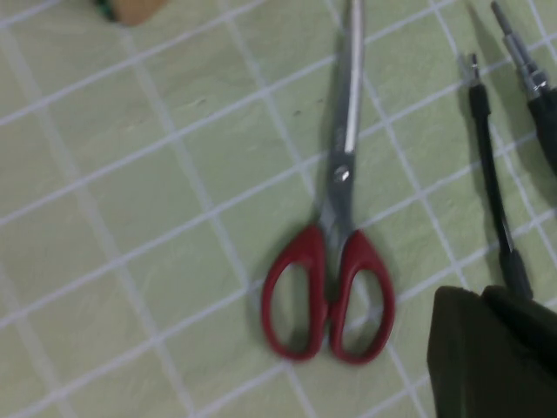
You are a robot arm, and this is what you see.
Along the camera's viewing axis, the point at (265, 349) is 25.1 cm out.
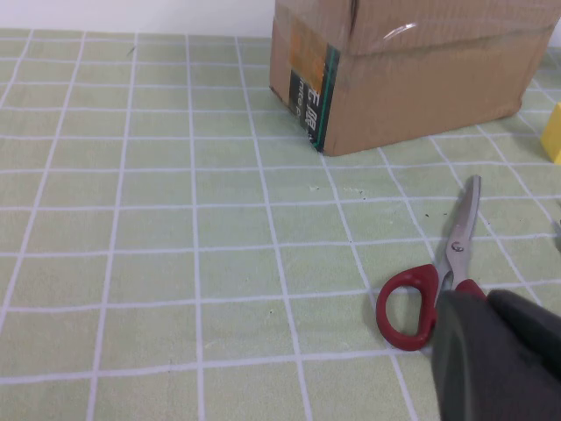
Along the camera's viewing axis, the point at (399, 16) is 32.7 cm out.
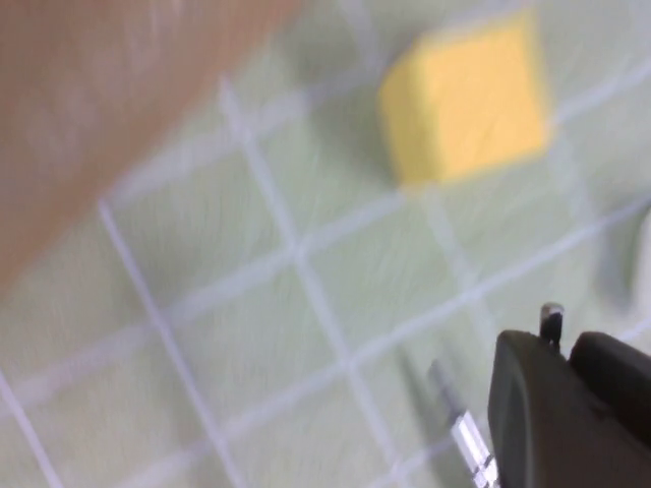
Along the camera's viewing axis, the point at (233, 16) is 19.8 cm out.
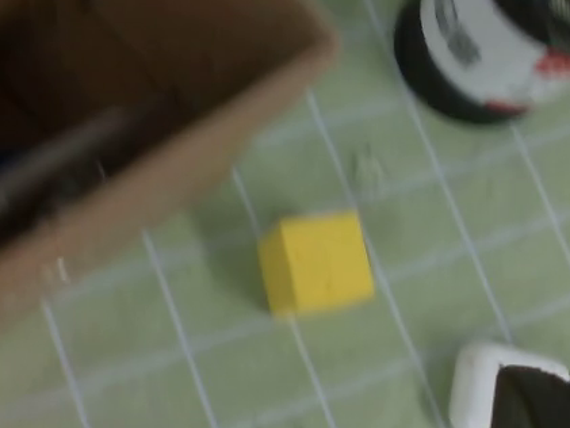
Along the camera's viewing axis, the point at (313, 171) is 37.6 cm out.
